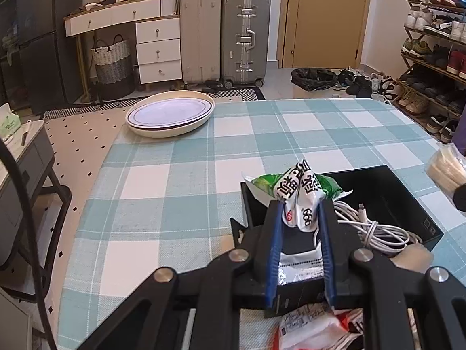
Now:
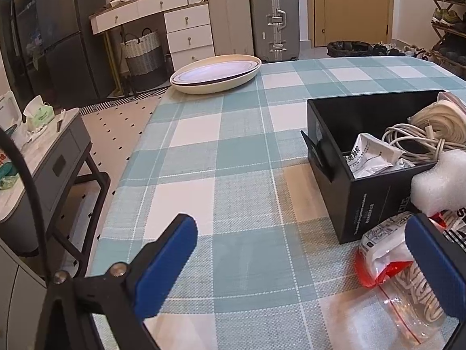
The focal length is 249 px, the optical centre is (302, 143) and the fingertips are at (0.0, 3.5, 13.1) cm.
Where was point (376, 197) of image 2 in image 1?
[291, 294]
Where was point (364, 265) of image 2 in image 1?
[278, 347]
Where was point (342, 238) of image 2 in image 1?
[266, 314]
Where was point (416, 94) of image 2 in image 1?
[356, 172]
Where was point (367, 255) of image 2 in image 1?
[280, 340]
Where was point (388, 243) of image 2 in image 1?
[296, 336]
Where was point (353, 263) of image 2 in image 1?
[274, 336]
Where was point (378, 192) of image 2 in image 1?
[292, 291]
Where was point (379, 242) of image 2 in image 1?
[290, 332]
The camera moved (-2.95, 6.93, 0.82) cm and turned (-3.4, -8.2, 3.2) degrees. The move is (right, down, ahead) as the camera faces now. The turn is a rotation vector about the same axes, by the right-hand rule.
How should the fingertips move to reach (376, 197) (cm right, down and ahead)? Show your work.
Same point in image 1: (291, 294)
Lens distortion: too large to triangulate
Depth: about 16.3 cm
Right of the camera: about 5.1 cm
Down from the camera: about 3.7 cm
From the fingertips = (right, down, depth) - fingertips = (5.1, 3.7, 16.3) - (0.0, 3.5, 13.1) = (5.1, 0.2, 3.2) cm
Is that point where the fingertips would close? no
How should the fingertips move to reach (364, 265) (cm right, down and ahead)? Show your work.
Same point in image 1: (278, 347)
Lens distortion: too large to triangulate
Depth: about 14.5 cm
Right of the camera: about 4.1 cm
Down from the camera: about 8.0 cm
From the fingertips = (right, down, depth) - fingertips = (4.1, 8.0, 14.5) - (0.0, 3.5, 13.1) = (4.1, 4.5, 1.4) cm
Is that point where the fingertips would close? no
